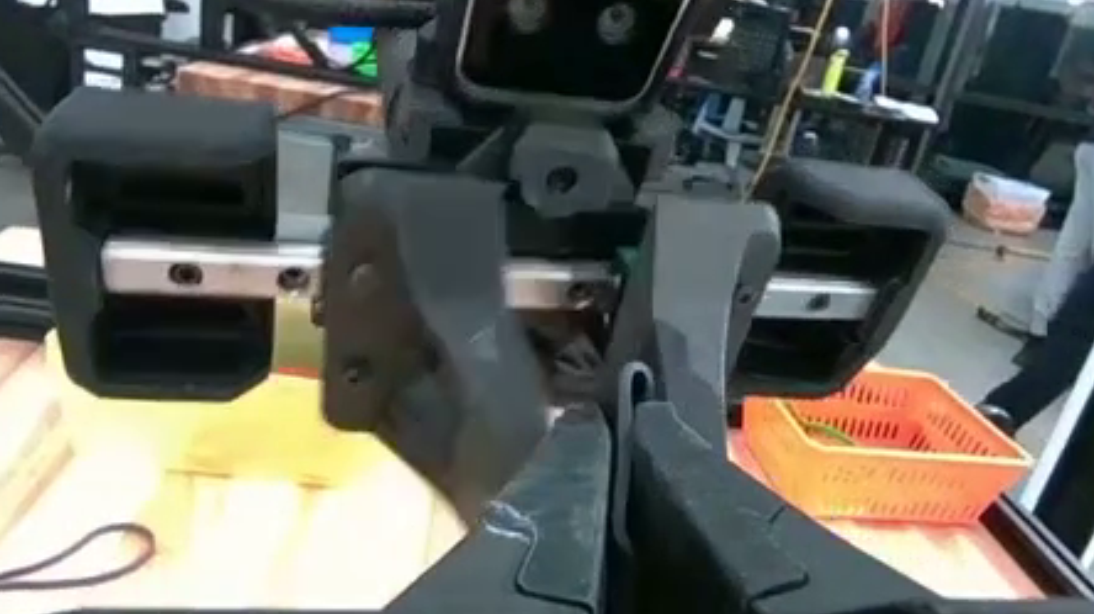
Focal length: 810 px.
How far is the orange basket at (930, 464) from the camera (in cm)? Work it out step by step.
Real size ≈ 16.3 cm
Edge pixels: (748, 436), (1023, 452)
Size in the image = √((1023 - 748)² + (452 - 436)²) = 275 px
Depth = focal length × real size / size in the image = 810 × 16.3 / 275 = 48.0 cm
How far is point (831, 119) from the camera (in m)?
4.339
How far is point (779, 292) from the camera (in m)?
0.186
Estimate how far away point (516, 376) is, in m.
0.132
